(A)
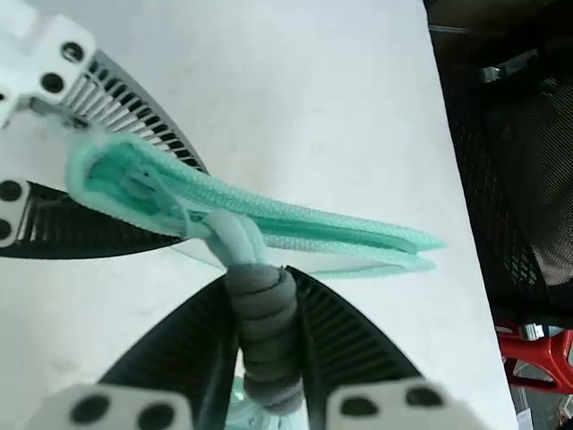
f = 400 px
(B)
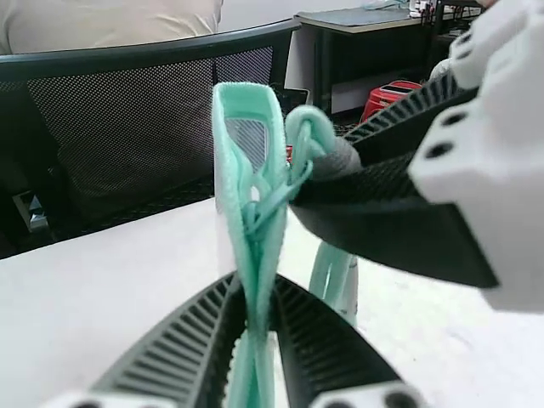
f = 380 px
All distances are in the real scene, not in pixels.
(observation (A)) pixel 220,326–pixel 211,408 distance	19 mm
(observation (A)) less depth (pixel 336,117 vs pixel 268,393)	Pixel 268,393
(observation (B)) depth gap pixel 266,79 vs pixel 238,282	571 mm
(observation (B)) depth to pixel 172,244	406 mm
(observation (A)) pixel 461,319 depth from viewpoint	466 mm
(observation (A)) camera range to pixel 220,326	99 mm
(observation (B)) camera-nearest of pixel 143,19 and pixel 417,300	Pixel 417,300
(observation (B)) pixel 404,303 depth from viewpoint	329 mm
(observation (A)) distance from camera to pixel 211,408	85 mm
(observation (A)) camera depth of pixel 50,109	122 mm
